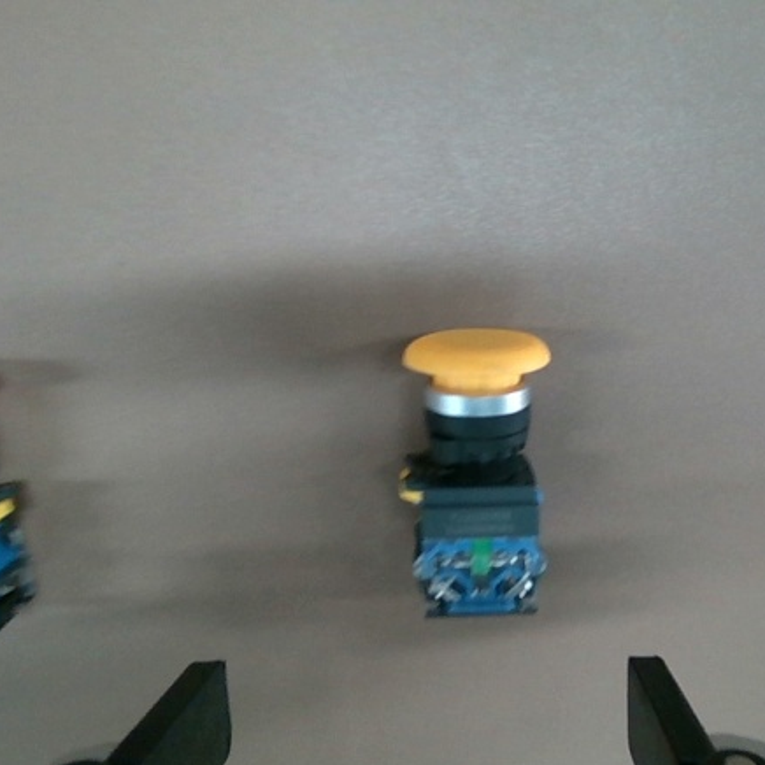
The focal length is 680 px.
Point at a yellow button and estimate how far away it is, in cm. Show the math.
Pixel: (471, 360)
Edges: (404, 362), (548, 362)
Size in pixels = 548 - 404 = 144 px
Real size ~ 4.0 cm
Depth = focal length * real size / size in pixels = 680 * 4.0 / 144 = 18.9 cm
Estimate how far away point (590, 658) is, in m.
0.233
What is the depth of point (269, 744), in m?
0.233
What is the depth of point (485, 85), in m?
0.184
